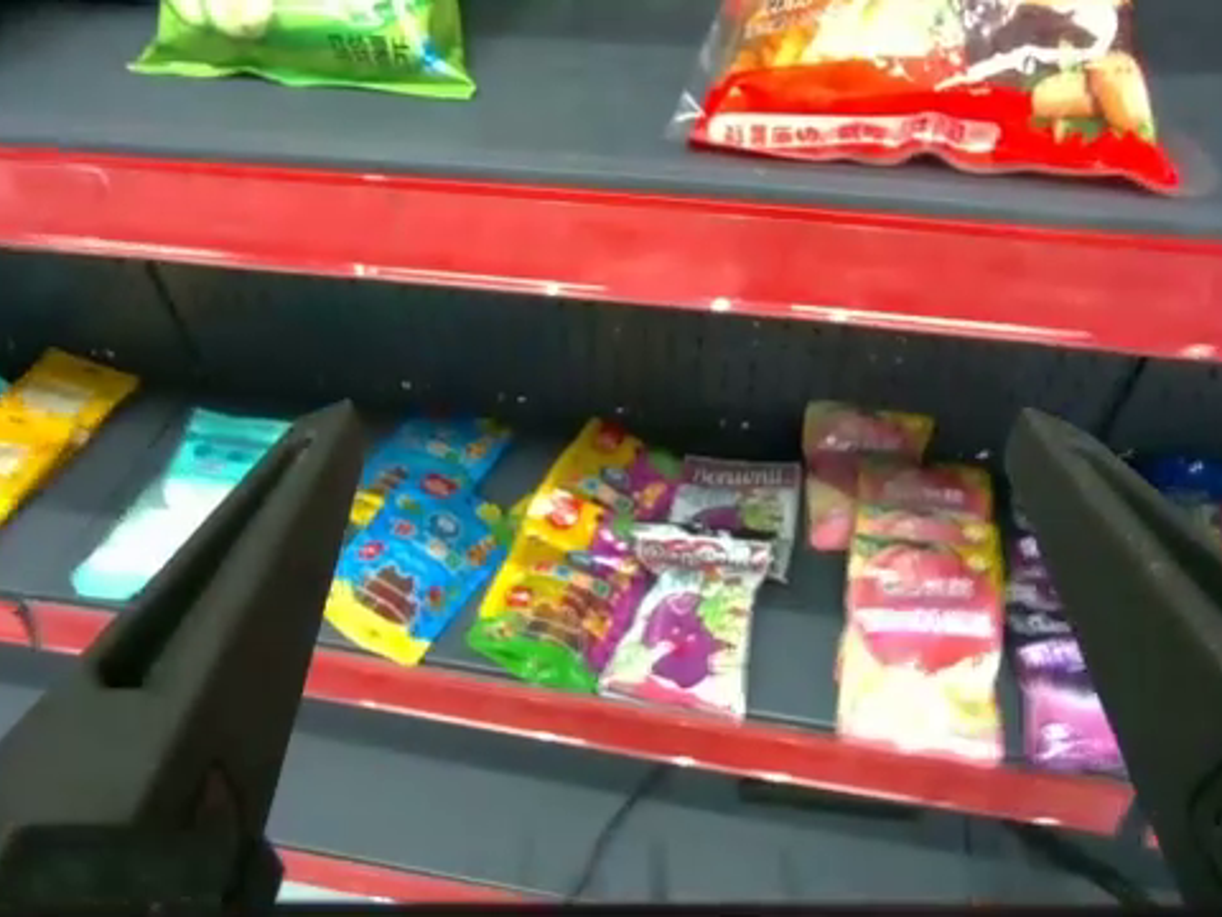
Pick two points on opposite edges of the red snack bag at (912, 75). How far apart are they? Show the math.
Real size ≈ 16.0 cm
Opposite edges: (709, 58), (1150, 97)
Size in pixels = √((1150 − 709)² + (97 − 58)²) = 443 px
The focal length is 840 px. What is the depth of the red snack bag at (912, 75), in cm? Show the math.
Depth = focal length × real size / size in pixels = 840 × 16.0 / 443 = 30.3 cm
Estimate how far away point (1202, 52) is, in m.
0.392
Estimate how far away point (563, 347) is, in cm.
76.0
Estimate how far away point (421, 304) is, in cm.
75.2
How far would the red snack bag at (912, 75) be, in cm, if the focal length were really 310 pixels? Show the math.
Depth = focal length × real size / size in pixels = 310 × 16.0 / 443 = 11.2 cm
